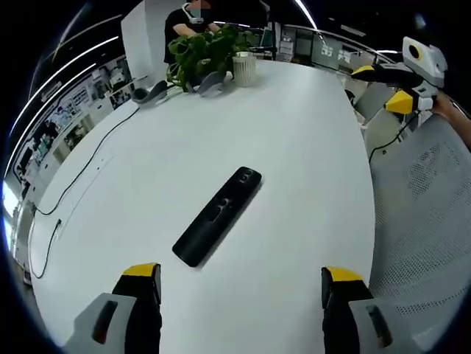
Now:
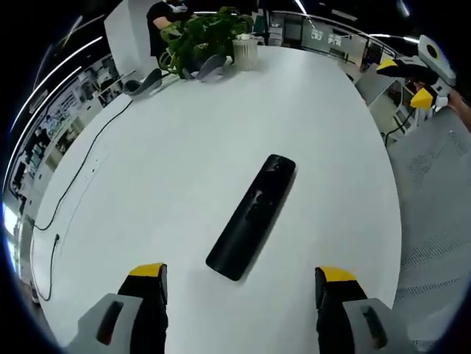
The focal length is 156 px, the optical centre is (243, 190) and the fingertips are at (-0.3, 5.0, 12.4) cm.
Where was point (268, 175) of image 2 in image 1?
[235, 185]
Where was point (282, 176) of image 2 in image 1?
[249, 186]
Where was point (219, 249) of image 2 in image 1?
[186, 241]
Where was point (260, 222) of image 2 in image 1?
[221, 223]
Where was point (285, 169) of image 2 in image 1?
[252, 180]
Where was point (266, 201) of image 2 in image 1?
[229, 206]
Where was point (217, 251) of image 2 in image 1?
[184, 243]
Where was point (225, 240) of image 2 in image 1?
[191, 235]
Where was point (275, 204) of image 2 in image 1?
[237, 210]
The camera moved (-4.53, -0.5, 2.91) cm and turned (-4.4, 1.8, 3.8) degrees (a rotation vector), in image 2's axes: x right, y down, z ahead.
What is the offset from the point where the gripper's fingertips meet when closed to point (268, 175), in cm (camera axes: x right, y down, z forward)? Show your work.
Match in image 1: (235, 185)
Lens distortion: small
Corrected for the turn = (235, 185) rotated by (4.4, -1.8, -3.8) degrees = (229, 174)
Shift in x = 229 - 268 = -39 px
Pixels from centre = 229 - 243 = -14 px
Depth = (focal length × move right - pixels from centre × move ahead) / shift = (156 × (-4.53) - (-14) × 2.91) / (-39) = (-706.68 - (-40.74)) / (-39) = -665.94 / (-39) = 17.1 cm
Right of the camera = (x - centre x) × depth / focal length = (268 - 243) × 17.1 / 156 = 2.7 cm
Down from the camera = (y - centre y) × depth / focal length = (175 - 190) × 17.1 / 156 = -1.6 cm
From the fingertips = (right, down, depth) - fingertips = (2.7, -1.6, 17.1) - (-0.3, 5.0, 12.4) = (3.0, -6.6, 4.7) cm
Between the fingers? no
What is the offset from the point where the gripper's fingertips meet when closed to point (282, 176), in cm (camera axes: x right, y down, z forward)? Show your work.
Match in image 1: (249, 186)
Lens distortion: small
Corrected for the turn = (249, 186) rotated by (4.4, -1.8, -3.8) degrees = (243, 174)
Shift in x = 243 - 282 = -39 px
Pixels from centre = 243 - 243 = 0 px
Depth = (focal length × move right - pixels from centre × move ahead) / shift = (156 × (-4.53) - 0 × 2.91) / (-39) = (-706.68 - 0) / (-39) = -706.68 / (-39) = 18.1 cm
Right of the camera ≈ 4.7 cm
Down from the camera ≈ -1.7 cm
From the fingertips = (right, down, depth) - fingertips = (4.7, -1.7, 18.1) - (-0.3, 5.0, 12.4) = (5.0, -6.7, 5.7) cm
Between the fingers? no
